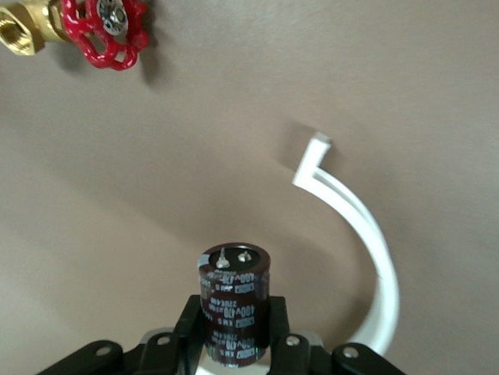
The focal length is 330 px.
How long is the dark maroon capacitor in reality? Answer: 52 millimeters
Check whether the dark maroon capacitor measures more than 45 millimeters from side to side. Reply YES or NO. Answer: NO
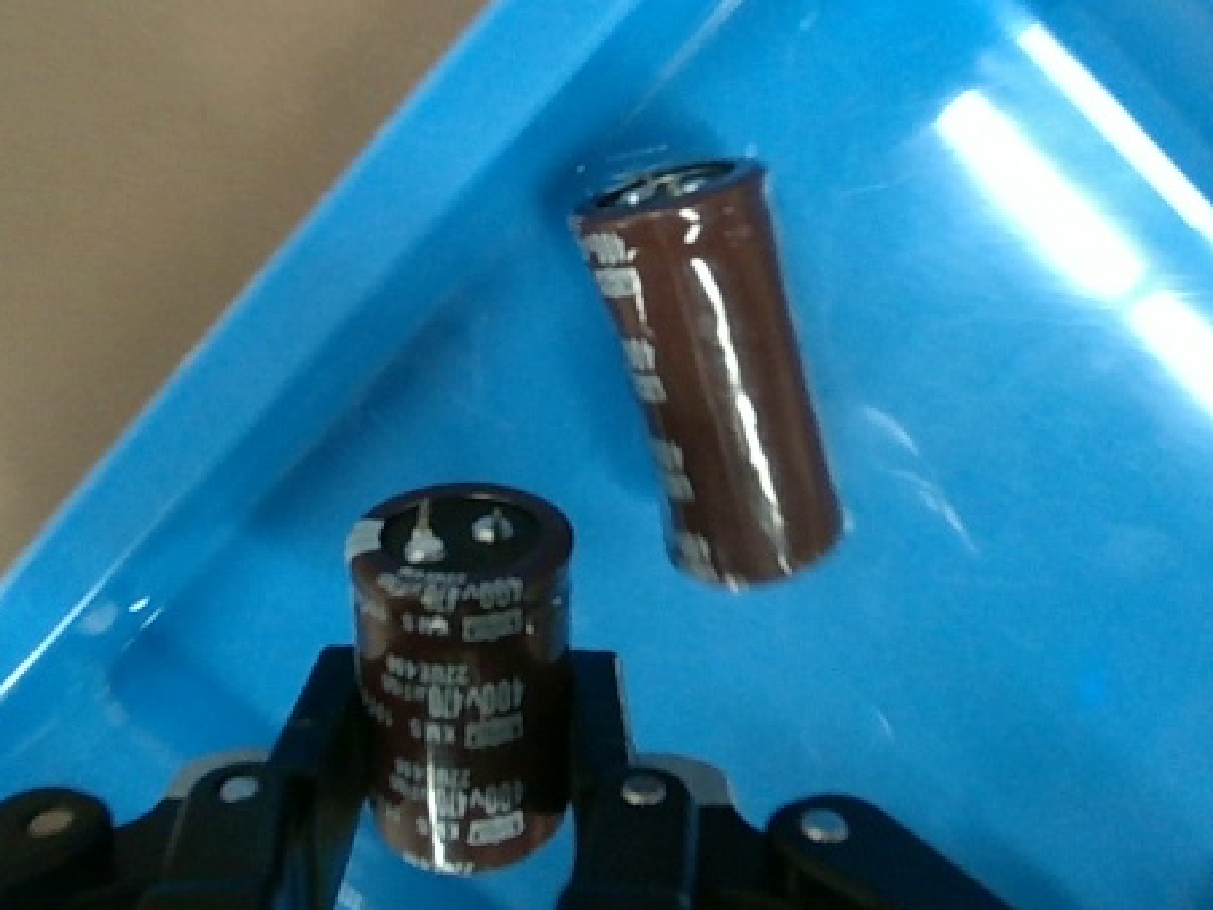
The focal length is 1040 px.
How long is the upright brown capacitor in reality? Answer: 51 millimeters
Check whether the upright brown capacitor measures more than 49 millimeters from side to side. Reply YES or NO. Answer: NO
